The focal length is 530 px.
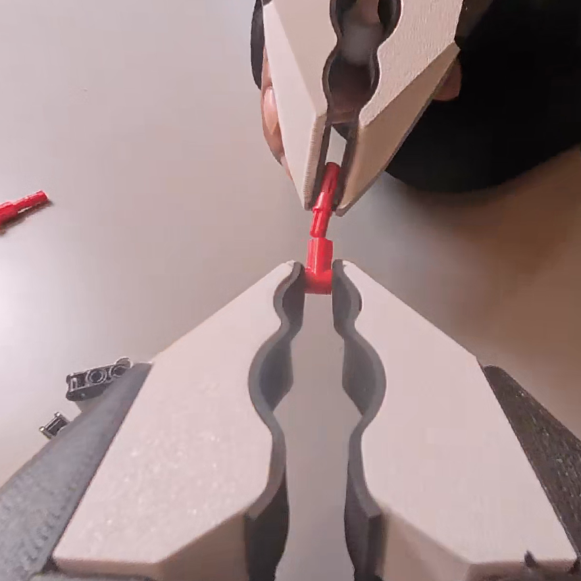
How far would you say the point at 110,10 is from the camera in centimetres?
40.3

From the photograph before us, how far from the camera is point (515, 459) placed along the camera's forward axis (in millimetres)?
75

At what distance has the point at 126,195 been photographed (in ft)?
0.914

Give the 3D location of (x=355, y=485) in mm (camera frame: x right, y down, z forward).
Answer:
(10, 28, 74)

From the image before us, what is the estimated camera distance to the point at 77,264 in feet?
0.819

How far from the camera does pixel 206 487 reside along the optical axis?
0.239ft

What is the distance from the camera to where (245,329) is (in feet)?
0.345

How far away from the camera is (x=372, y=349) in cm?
9.8

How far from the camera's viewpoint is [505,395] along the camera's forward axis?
0.284 feet

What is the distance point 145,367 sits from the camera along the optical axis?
96 millimetres
